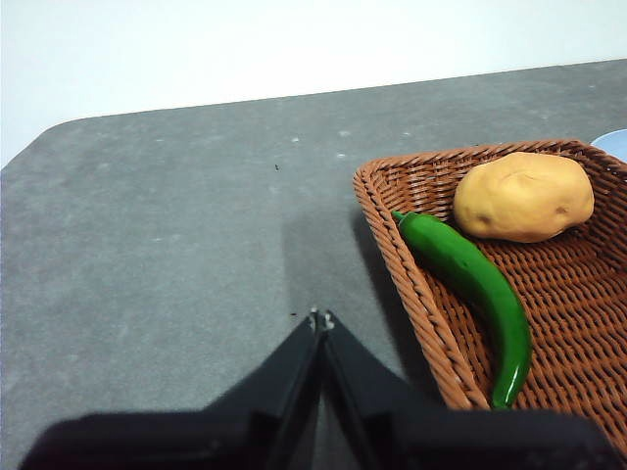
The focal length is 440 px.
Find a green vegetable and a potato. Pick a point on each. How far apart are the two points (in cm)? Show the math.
Green vegetable: pixel (452, 257), depth: about 28.1 cm
Potato: pixel (523, 196), depth: about 29.9 cm
Offset in the image plane: about 6.6 cm
Depth offset = 29.9 - 28.1 = 1.8 cm
Total distance = sqrt(offset in the image plane^2 + depth offset^2) = sqrt(6.6^2 + 1.8^2) = 6.8 cm
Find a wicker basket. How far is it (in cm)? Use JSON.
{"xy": [569, 278], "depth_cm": 29.9}
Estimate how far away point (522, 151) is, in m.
0.36
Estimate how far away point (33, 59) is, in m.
0.67
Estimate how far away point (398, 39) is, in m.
0.73
